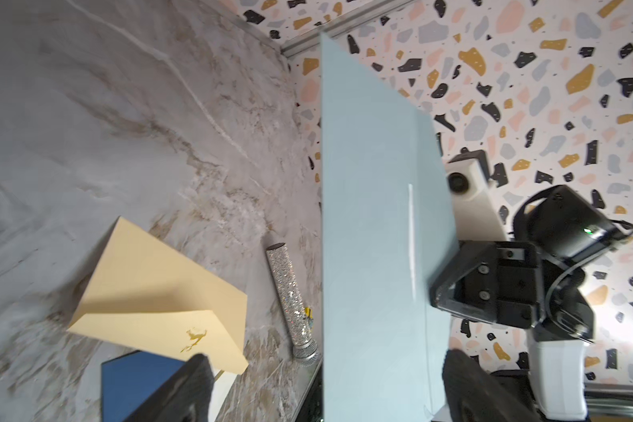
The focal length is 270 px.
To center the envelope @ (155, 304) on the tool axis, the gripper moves 18.8 cm left and 12.8 cm down.
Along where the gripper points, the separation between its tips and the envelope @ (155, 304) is 15.7 cm.
